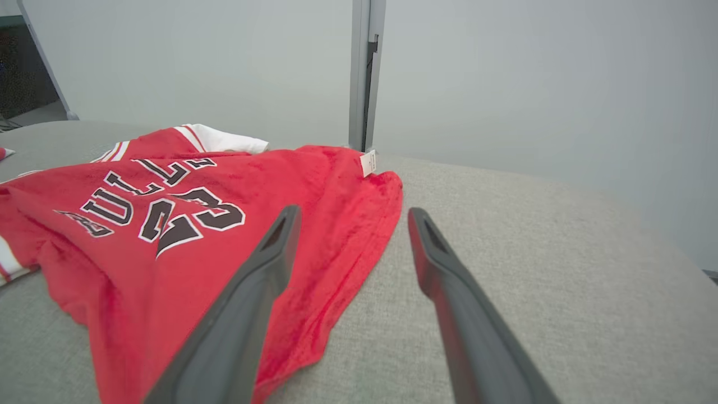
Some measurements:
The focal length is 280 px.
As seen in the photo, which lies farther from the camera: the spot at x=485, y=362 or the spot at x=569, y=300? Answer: the spot at x=569, y=300
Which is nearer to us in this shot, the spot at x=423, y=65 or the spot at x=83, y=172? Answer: the spot at x=83, y=172
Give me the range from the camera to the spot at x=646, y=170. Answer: 59.6 centimeters
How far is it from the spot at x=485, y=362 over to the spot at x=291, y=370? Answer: 12.8 centimeters
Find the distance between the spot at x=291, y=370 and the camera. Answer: 15.1 centimeters
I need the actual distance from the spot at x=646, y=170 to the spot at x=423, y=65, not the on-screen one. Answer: 55.7 centimeters
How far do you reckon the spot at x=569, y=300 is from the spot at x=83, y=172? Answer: 44.8 centimeters
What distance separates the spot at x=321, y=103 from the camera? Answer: 69.4 centimeters
